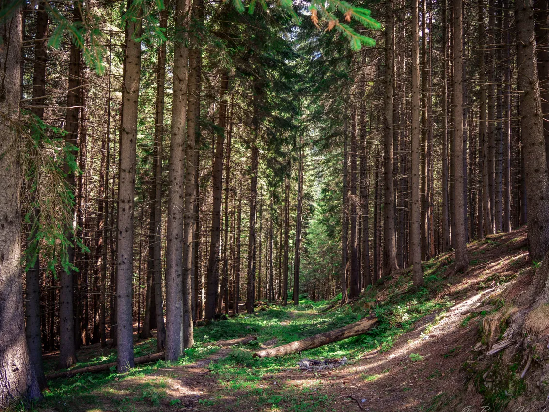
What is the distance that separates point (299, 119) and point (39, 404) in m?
23.7

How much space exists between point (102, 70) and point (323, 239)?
1548 inches

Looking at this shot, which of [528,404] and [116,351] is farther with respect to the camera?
[116,351]

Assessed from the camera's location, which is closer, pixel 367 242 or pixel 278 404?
pixel 278 404

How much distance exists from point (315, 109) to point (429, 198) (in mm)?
9991

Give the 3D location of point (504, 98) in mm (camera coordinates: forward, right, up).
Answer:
(19242, 13066, 6102)

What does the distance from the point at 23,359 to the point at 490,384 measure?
292 inches

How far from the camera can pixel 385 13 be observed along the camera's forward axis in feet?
46.8

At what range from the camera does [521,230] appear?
1463cm

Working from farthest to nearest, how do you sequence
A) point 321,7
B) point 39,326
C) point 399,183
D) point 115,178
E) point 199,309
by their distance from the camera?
point 199,309
point 399,183
point 115,178
point 39,326
point 321,7

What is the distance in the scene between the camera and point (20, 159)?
615cm

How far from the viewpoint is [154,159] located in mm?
15254

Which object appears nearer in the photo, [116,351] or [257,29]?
[257,29]

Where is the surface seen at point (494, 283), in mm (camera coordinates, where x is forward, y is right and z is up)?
(9340, 6052, -2143)

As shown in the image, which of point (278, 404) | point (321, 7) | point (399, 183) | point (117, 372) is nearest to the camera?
point (321, 7)

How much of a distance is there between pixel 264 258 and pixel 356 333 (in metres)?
36.0

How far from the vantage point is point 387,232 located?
16.9 metres

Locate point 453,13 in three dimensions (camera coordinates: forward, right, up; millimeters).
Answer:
(12315, 6464, 6939)

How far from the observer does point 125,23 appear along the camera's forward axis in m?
8.62

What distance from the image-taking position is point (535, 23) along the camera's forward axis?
9.15m

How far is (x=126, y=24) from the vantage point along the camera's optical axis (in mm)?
9307

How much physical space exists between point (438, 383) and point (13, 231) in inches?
309

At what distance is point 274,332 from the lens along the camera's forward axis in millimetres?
15378
